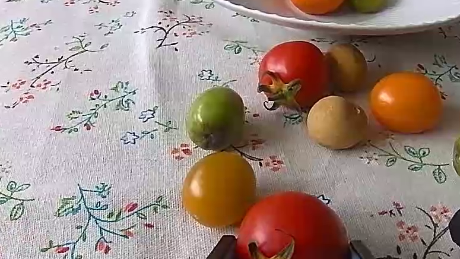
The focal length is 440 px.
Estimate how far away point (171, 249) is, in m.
0.17
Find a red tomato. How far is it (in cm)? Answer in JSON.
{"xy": [292, 245], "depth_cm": 13.2}
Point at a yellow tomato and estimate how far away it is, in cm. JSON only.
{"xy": [219, 188], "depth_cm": 16.7}
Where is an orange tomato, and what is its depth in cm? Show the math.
Position in the image: (406, 102)
Edge pixels: (368, 103), (443, 103)
Span in the image = 443 - 368 = 75 px
Real span ~ 3.9 cm
Distance from the camera = focal length * real span / span in the image = 440 * 3.9 / 75 = 22.9 cm
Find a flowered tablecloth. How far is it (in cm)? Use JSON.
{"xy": [67, 109], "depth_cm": 22.6}
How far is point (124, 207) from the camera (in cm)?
18.1
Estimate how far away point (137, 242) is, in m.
0.17
